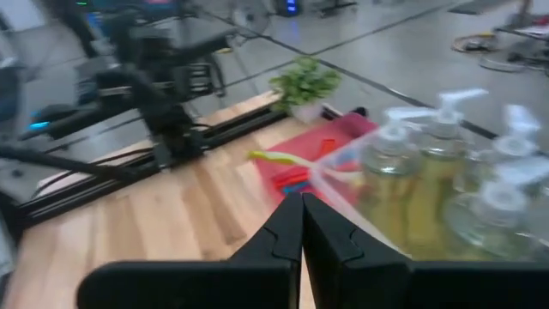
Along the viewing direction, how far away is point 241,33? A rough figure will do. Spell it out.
One hundred sixty-one inches.
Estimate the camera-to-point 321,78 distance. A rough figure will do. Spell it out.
Twenty-five inches.
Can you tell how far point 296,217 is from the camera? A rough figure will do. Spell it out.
Three inches.
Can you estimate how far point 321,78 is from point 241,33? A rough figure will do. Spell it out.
One hundred fifty-two inches.
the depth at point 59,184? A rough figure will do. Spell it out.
Twenty-six inches.
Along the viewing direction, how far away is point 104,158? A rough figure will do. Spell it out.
Twenty-nine inches.
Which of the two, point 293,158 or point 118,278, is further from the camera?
Point 293,158.
